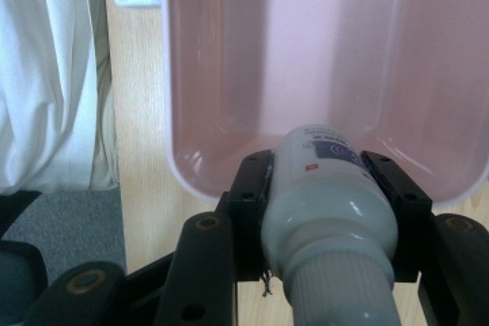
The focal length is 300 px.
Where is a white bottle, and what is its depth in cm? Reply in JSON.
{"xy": [329, 222], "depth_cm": 6.6}
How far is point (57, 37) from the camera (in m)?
0.233
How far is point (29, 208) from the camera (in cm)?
87.2
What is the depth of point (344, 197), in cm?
6.9
